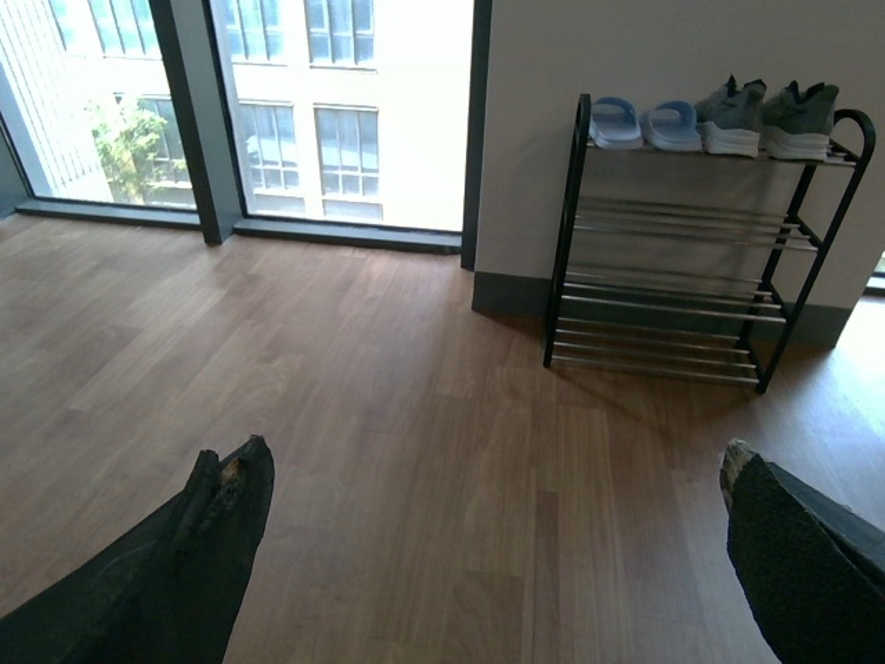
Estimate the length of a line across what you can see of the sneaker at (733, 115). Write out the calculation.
Real size ~ 11.6 cm
Edge pixels: (696, 111), (759, 119)
Size in pixels = sqrt((759 - 696)**2 + (119 - 111)**2) = 64 px
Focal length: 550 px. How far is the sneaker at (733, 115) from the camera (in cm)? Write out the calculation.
Distance = focal length * real size / size in pixels = 550 * 11.6 / 64 = 99.7 cm
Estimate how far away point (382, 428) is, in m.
1.076
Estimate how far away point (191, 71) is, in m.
1.514
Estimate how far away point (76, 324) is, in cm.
138.0
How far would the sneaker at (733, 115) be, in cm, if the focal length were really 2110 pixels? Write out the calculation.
Distance = focal length * real size / size in pixels = 2110 * 11.6 / 64 = 382.4 cm
